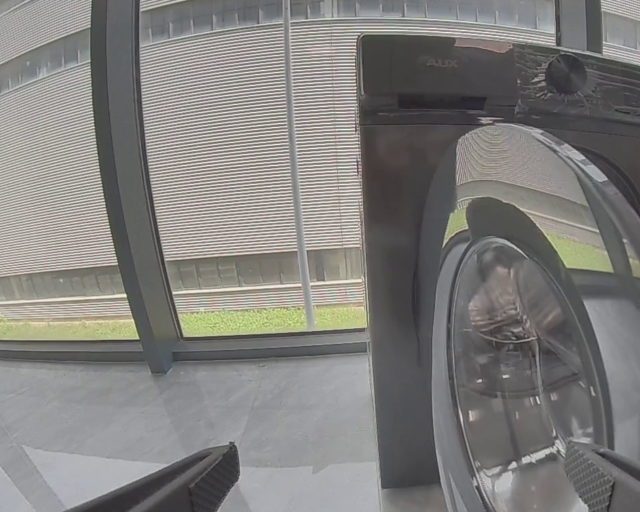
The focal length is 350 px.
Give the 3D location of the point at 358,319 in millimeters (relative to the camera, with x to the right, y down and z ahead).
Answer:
(133, 228, 1254)

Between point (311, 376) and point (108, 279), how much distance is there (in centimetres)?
86.0

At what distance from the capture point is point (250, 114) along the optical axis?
1.089 metres

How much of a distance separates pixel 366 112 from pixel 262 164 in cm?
74.5

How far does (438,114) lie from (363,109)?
0.098 metres

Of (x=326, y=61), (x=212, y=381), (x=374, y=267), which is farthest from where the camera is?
(x=212, y=381)

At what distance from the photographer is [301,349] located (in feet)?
4.023

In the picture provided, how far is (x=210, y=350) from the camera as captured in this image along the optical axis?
49.43 inches

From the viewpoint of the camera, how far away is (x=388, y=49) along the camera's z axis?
0.410 meters

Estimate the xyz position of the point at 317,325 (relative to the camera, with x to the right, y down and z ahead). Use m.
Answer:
(-0.011, 0.253, 1.273)

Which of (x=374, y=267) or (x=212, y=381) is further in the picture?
(x=212, y=381)

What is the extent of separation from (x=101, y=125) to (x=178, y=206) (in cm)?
36.1

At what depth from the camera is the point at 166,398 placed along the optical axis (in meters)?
1.069

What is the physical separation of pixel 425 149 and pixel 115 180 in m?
0.957

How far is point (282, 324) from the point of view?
4.233 feet

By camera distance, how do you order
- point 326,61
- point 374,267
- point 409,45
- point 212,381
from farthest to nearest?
point 212,381 → point 326,61 → point 374,267 → point 409,45

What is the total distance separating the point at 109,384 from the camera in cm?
116.6

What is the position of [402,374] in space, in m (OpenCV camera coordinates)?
(0.129, 0.194, 0.543)

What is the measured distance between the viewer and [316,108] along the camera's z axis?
1061 millimetres

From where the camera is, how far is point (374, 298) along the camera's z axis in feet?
1.666

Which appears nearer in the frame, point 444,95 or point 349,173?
point 444,95

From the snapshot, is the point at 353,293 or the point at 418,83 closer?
the point at 418,83

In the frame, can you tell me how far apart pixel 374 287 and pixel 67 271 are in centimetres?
135.7
